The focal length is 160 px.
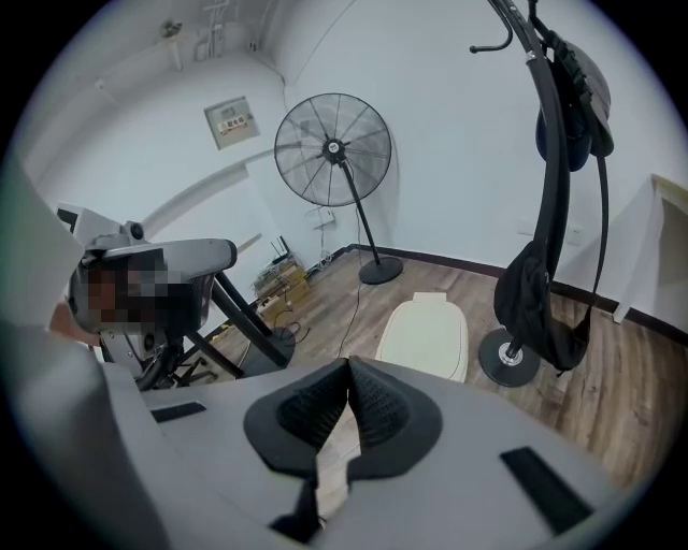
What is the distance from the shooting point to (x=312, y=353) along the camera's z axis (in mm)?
1008

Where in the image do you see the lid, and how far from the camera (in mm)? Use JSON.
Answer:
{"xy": [427, 338], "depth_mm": 381}

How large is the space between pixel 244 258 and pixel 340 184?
131.1cm

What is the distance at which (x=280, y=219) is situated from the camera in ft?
5.690

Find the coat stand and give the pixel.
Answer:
[554,194]

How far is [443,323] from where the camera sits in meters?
0.395

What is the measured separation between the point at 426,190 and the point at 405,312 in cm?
94.8

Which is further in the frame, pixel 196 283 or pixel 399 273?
pixel 399 273

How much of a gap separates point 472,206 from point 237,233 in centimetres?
211.4

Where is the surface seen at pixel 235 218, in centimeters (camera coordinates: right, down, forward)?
(-120.3, -63.4, 152.6)

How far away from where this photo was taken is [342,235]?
2.136 m

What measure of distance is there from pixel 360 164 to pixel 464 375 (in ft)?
4.076

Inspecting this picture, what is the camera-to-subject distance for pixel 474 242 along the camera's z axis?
0.912 metres

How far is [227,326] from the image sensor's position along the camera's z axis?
1.709 meters

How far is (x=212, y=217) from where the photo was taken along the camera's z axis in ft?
4.575

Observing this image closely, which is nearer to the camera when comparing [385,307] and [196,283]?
[196,283]

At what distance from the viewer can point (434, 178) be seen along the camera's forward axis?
896 millimetres

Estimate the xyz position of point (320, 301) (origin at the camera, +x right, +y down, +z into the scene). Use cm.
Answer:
(-23.8, 22.8, 148.7)

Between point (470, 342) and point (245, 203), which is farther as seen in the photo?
point (245, 203)
